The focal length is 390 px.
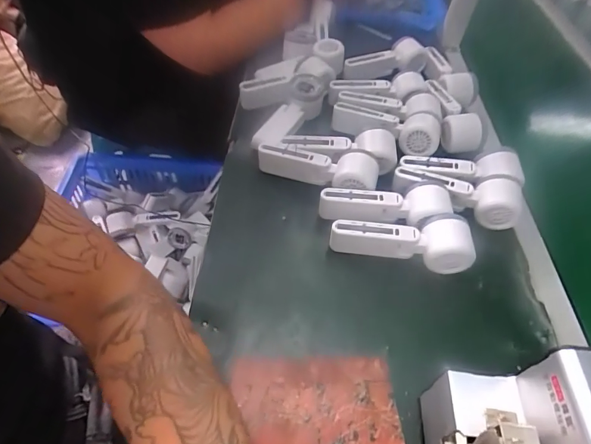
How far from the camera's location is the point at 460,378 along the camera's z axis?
32.6 centimetres

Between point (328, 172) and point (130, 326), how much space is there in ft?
1.039

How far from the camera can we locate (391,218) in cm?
48.6

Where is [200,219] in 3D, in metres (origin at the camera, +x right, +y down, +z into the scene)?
(-0.224, -0.005, 0.923)

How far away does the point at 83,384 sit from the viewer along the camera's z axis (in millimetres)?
460

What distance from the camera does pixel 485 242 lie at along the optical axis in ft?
1.649

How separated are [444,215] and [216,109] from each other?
1.648ft

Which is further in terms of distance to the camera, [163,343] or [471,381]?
[471,381]

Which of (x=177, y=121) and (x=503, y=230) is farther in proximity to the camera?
(x=177, y=121)

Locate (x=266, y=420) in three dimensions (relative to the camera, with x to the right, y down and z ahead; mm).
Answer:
(-24, 165, 326)

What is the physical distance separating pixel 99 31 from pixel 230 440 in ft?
2.906

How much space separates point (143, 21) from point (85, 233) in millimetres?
621

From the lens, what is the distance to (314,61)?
0.587 meters

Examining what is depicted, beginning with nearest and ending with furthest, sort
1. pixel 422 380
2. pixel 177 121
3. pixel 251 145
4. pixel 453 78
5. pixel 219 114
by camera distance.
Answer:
pixel 422 380 → pixel 251 145 → pixel 453 78 → pixel 219 114 → pixel 177 121

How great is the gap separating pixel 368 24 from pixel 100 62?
619 millimetres

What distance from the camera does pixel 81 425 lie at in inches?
17.02

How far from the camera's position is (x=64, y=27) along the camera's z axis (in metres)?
0.890

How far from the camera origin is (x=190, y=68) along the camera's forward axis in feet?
2.364

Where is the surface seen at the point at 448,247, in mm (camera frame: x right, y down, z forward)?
(175, 29, 448)

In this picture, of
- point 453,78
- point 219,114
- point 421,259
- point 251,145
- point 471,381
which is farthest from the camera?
point 219,114

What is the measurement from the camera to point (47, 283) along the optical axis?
0.266 meters

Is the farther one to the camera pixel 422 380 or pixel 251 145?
pixel 251 145

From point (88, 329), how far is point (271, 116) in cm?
37.3
